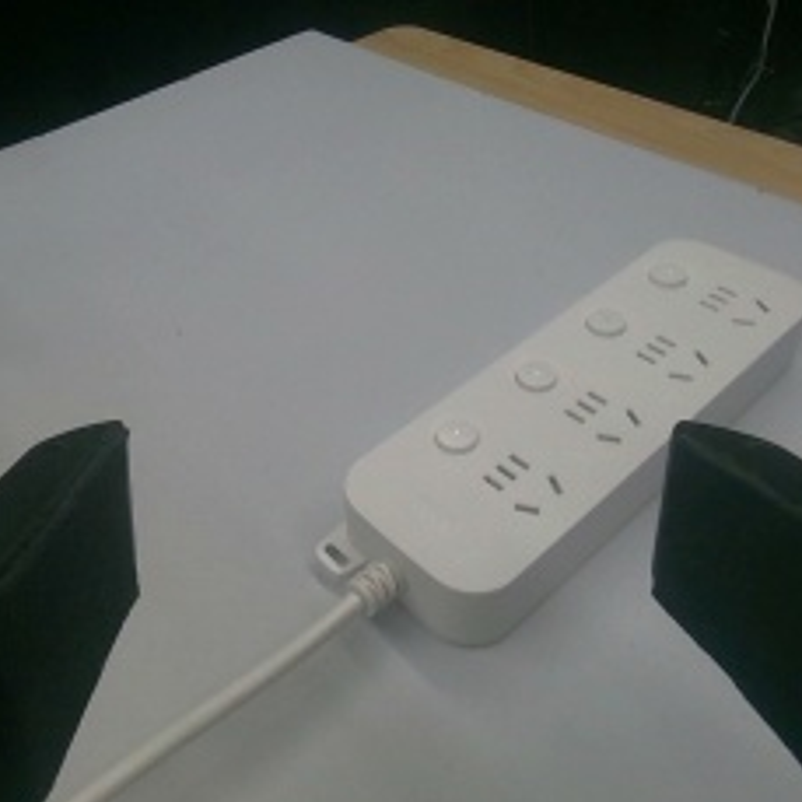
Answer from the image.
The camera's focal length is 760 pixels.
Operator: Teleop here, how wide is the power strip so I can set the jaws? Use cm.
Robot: 7.1 centimetres wide.
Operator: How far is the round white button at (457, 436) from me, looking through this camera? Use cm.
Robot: 26.0 centimetres.
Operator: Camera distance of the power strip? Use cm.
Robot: It's roughly 24.5 centimetres from the lens.
